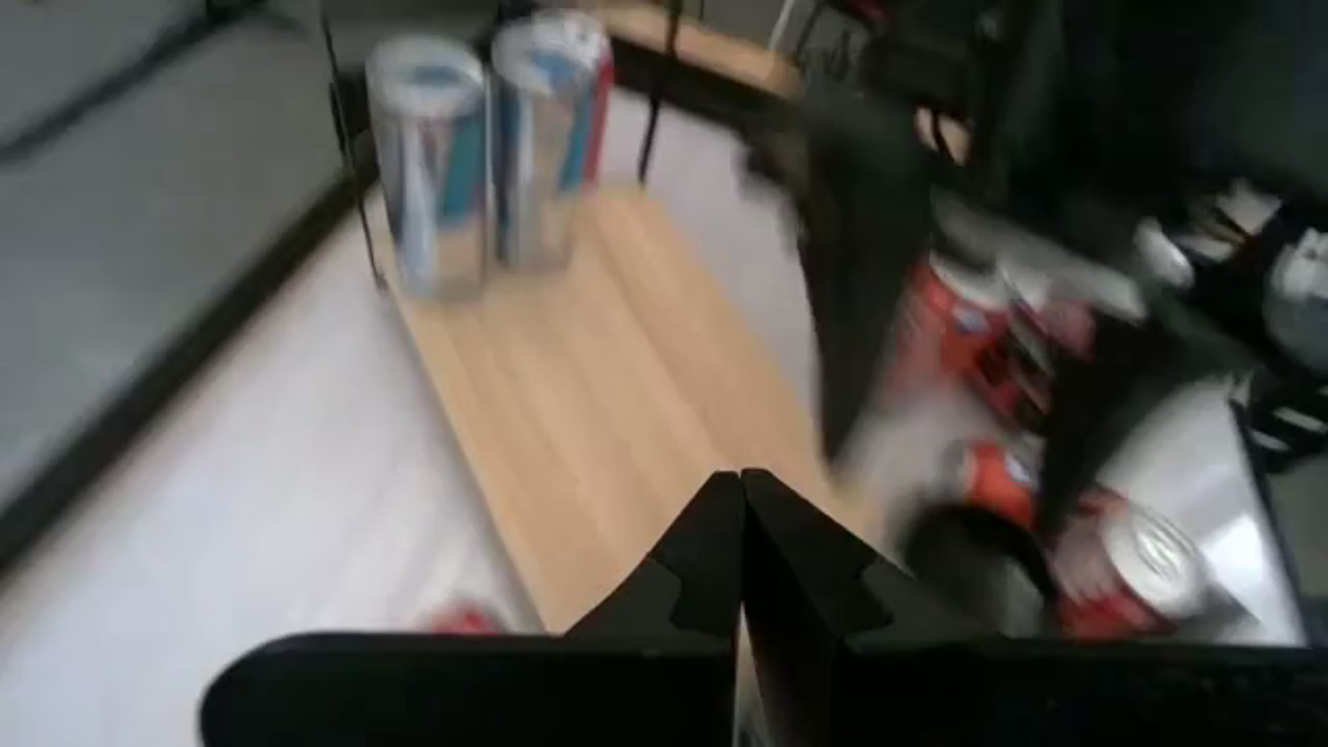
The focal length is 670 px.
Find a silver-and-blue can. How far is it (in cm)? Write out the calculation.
Location: (426, 73)
Edge pixels: (381, 171), (486, 161)
Span in the image = √((486 − 381)² + (171 − 161)²) = 105 px
Actual span ≈ 5.0 cm
Depth = focal length × actual span / span in the image = 670 × 5.0 / 105 = 31.9 cm
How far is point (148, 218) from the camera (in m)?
1.47
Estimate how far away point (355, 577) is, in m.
0.34
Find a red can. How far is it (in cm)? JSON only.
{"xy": [1131, 573], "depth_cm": 30.1}
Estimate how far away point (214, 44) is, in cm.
185.1
